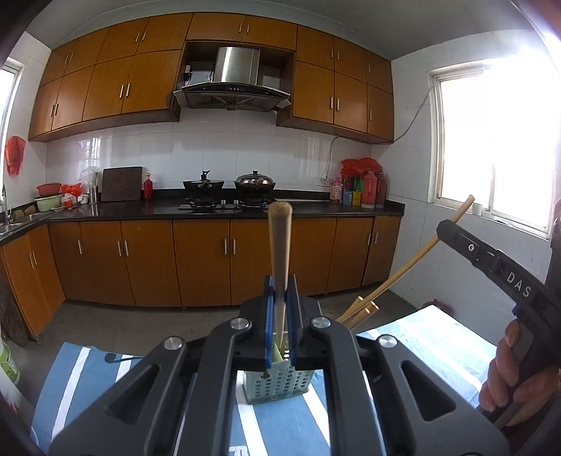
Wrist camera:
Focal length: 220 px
[request] What is the depth value of pixel column 454, row 169? Report lengths in m.
[reply] 1.34 m
[request] Camera-to-pale green perforated utensil holder located at column 277, row 384 range? Report lengths in m.
[reply] 0.31 m
[request] How much further away from here is pixel column 308, row 165 than pixel column 311, row 90? Report lengths in m.
[reply] 0.54 m
[request] How far into the scene is pixel column 285, row 177, counting from the camera? Report lengths in m.
[reply] 1.98 m
